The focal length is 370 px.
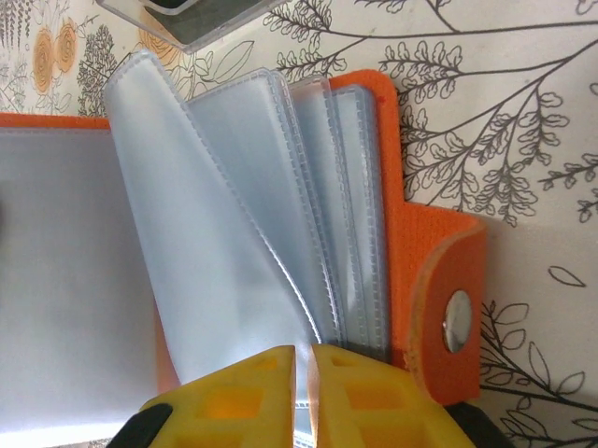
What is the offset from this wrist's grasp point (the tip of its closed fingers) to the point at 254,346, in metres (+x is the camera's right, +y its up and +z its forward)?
(-0.014, 0.003, 0.004)

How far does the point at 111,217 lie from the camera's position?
0.103 metres

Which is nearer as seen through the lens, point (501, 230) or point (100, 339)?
point (501, 230)

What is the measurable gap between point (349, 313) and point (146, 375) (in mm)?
68

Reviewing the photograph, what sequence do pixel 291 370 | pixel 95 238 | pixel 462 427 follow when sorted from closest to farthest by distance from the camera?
pixel 462 427, pixel 291 370, pixel 95 238

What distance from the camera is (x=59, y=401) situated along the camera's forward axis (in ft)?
0.321

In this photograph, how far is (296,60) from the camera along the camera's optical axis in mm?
100

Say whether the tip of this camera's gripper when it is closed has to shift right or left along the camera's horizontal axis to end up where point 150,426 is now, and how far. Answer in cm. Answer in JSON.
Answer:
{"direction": "left", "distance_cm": 2.5}

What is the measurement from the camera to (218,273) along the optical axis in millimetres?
96

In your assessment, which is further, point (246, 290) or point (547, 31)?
point (246, 290)

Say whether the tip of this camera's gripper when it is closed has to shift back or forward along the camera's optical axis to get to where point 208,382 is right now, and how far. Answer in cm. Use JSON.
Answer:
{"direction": "back", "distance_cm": 2.2}

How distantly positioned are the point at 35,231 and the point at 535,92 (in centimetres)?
11.8

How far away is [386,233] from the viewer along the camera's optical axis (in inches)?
3.17

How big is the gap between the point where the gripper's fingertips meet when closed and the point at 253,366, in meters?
0.020

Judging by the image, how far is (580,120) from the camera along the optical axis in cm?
6.1

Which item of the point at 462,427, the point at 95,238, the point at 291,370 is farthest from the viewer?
the point at 95,238

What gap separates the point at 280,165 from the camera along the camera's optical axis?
84 millimetres

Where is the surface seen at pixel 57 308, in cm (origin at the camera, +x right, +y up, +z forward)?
(-6.6, -2.3, 9.7)

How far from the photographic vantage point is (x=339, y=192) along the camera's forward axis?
0.271 feet

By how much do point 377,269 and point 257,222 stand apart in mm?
30

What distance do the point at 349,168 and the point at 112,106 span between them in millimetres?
63

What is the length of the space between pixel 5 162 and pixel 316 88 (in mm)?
80

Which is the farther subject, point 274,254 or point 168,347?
point 168,347

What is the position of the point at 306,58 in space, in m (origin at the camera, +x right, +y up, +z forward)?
(0.001, 0.045, 0.098)

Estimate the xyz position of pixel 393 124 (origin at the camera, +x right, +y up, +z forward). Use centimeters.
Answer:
(2.0, 2.2, 8.0)

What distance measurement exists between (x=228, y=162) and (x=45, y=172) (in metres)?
0.049

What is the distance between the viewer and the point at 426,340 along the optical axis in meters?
0.060
